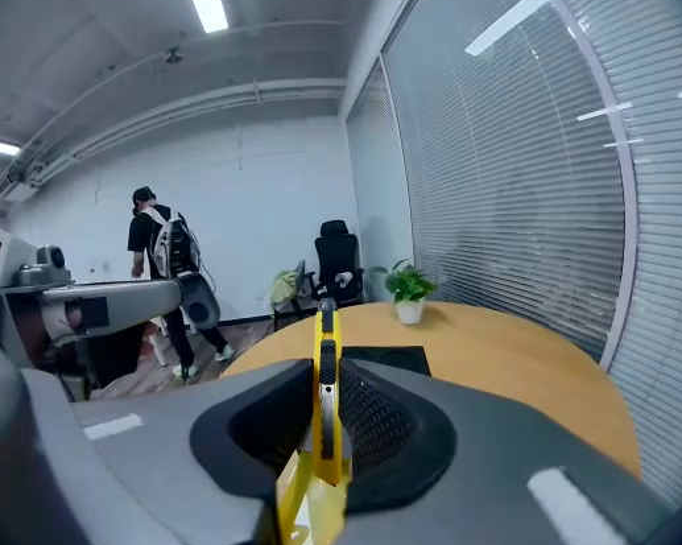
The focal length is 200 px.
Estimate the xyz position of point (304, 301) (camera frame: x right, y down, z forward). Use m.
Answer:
(-0.483, 0.386, 2.579)

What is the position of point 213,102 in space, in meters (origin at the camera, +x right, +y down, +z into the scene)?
(-1.383, -1.852, 1.470)

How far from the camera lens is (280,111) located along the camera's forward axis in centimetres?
205.3

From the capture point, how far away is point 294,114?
6.873 ft

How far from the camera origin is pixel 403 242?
1.404 meters

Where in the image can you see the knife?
(327, 364)

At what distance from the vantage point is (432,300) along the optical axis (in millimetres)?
1171

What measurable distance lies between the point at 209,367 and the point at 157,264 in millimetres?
1026

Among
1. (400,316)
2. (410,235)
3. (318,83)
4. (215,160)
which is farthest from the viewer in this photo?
(215,160)

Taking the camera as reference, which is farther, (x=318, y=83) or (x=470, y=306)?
(x=318, y=83)

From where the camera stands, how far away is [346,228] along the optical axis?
2329 mm

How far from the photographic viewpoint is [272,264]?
7.927 ft

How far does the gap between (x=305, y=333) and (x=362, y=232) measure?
1739 millimetres

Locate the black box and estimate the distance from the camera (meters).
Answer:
[383,358], 0.399 meters

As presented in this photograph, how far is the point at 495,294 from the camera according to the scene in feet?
2.369

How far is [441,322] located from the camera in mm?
661

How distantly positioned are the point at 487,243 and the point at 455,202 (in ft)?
0.821

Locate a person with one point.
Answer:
(162, 263)

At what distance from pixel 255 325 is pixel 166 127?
3043mm

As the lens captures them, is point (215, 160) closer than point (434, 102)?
No
